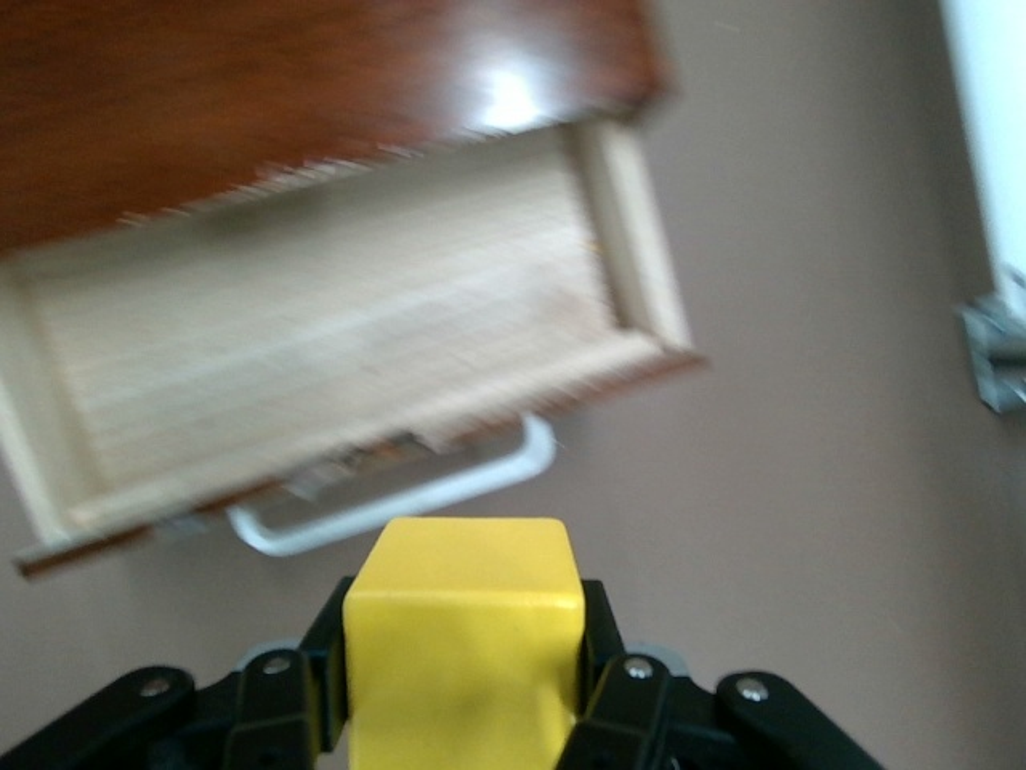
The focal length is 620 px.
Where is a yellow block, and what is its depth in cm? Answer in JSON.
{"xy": [465, 608], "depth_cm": 12.8}
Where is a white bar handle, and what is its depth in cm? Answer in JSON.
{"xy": [518, 466], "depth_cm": 33.2}
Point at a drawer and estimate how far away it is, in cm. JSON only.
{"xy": [340, 308], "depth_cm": 34.5}
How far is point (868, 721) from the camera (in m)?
0.543
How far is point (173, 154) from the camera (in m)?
0.247
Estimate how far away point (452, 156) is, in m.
0.348
